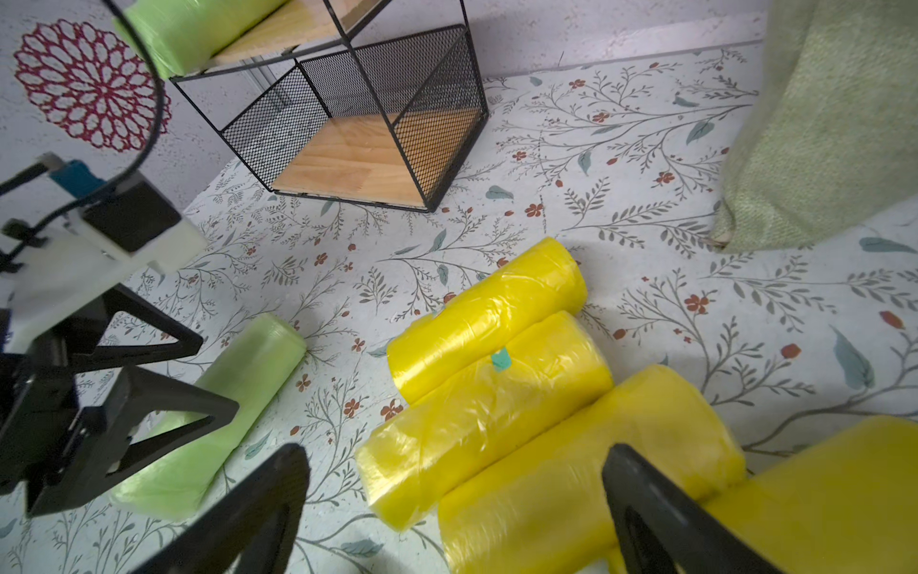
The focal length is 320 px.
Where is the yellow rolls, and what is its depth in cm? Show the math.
Position in the image: (486, 318)
Edges: (394, 382), (577, 265)
Apparent size = sqrt((577 - 394)^2 + (382 - 265)^2) = 217 px
True size ≈ 13.4 cm
Depth = focal length * true size / apparent size = 320 * 13.4 / 217 = 19.8 cm
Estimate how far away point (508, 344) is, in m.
0.19
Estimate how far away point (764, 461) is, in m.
0.16
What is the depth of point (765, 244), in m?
0.21
